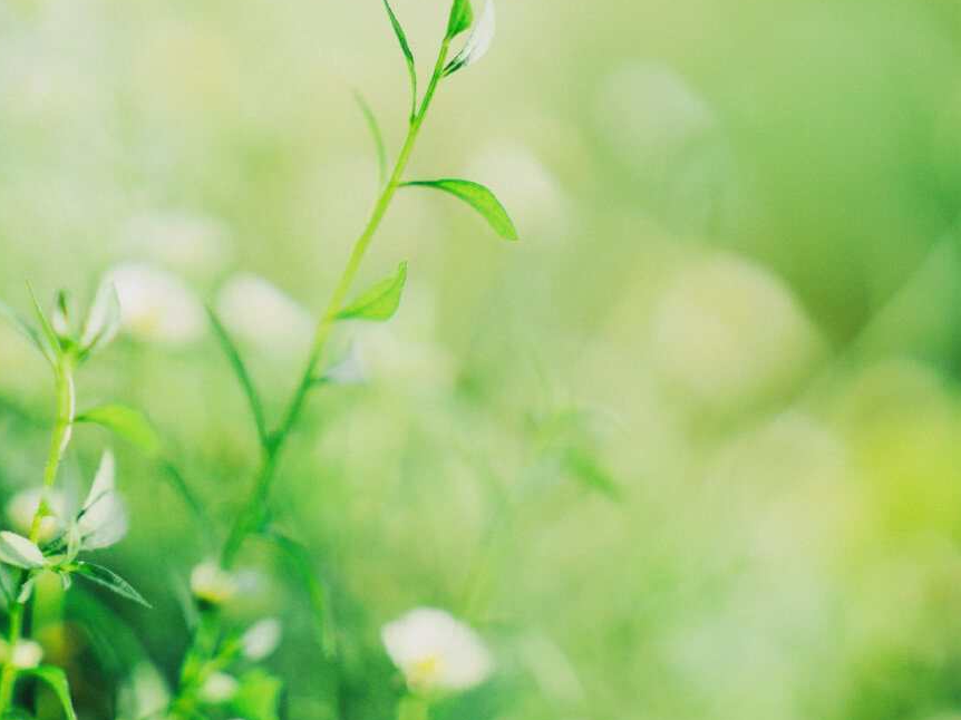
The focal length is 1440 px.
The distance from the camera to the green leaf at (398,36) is 21.4 centimetres.
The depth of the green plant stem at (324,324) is 23.0 centimetres.
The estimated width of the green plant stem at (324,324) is 0.2 centimetres.
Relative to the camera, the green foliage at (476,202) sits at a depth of 22.1 centimetres.
